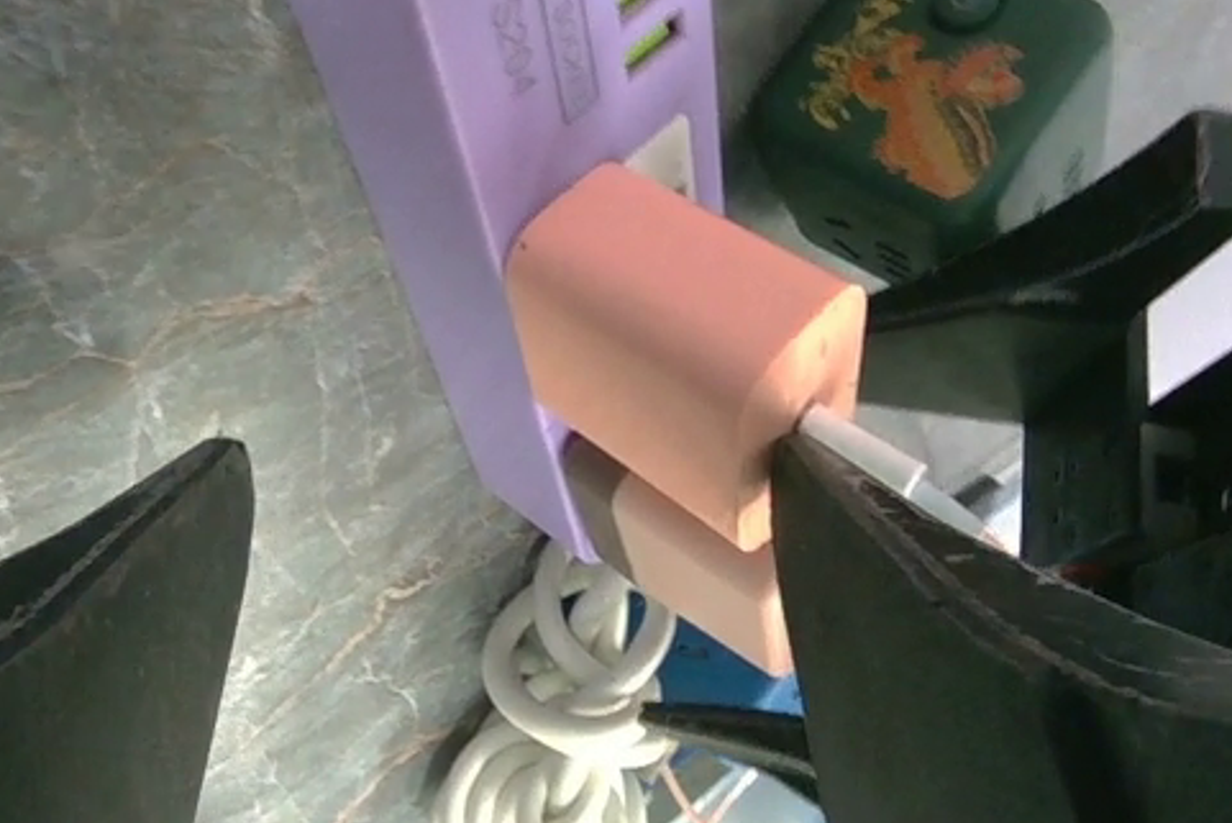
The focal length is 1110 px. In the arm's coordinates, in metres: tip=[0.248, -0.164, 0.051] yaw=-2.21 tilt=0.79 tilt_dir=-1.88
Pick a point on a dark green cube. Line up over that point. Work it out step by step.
Dark green cube: pixel (928, 98)
Going straight down, the gripper lands at: (302, 309)
Offset right in the picture ≈ 0.130 m
Offset up in the picture ≈ 0.004 m
Picture right, in the arm's axes = (cos(yaw), sin(yaw)) = (cos(-2.21), sin(-2.21)) = (-0.597, -0.803)
Picture up, in the arm's axes = (-sin(yaw), cos(yaw)) = (0.803, -0.597)
Move = offset right * picture right + offset up * picture up = 0.130 * (-0.597, -0.803) + 0.004 * (0.803, -0.597) = (-0.074, -0.107) m
Target = tip + move = (0.248, -0.164) + (-0.074, -0.107) = (0.174, -0.271) m
Length of the move = sqrt((-0.074)^2 + (-0.107)^2) = 0.130 m
Lined up before the move (within 0.02 m)? 0.130 >= 0.02, so no
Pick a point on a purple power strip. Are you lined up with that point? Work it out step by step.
Purple power strip: pixel (441, 11)
Going straight down, the gripper lands at: (302, 309)
Offset right in the picture ≈ 0.003 m
Offset up in the picture ≈ 0.057 m
Picture right, in the arm's axes = (cos(yaw), sin(yaw)) = (cos(-2.21), sin(-2.21)) = (-0.597, -0.803)
Picture up, in the arm's axes = (-sin(yaw), cos(yaw)) = (0.803, -0.597)
Move = offset right * picture right + offset up * picture up = 0.003 * (-0.597, -0.803) + 0.057 * (0.803, -0.597) = (0.044, -0.036) m
Target = tip + move = (0.248, -0.164) + (0.044, -0.036) = (0.292, -0.200) m
Length of the move = sqrt(0.044^2 + (-0.036)^2) = 0.057 m
Lined up (within 0.02 m)? 0.057 >= 0.02, so no
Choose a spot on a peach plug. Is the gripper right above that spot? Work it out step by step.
Peach plug: pixel (669, 344)
Going straight down, the gripper lands at: (302, 309)
Offset right in the picture ≈ 0.016 m
Offset up in the picture ≈ 0.018 m (measured parallel to the ground, though from here the point appears below the landing spot)
Picture right, in the arm's axes = (cos(yaw), sin(yaw)) = (cos(-2.21), sin(-2.21)) = (-0.597, -0.803)
Picture up, in the arm's axes = (-sin(yaw), cos(yaw)) = (0.803, -0.597)
Move = offset right * picture right + offset up * picture up = 0.016 * (-0.597, -0.803) + 0.018 * (0.803, -0.597) = (0.005, -0.024) m
Target = tip + move = (0.248, -0.164) + (0.005, -0.024) = (0.253, -0.188) m
Length of the move = sqrt(0.005^2 + (-0.024)^2) = 0.025 m
Lined up (within 0.02 m)? 0.025 >= 0.02, so no
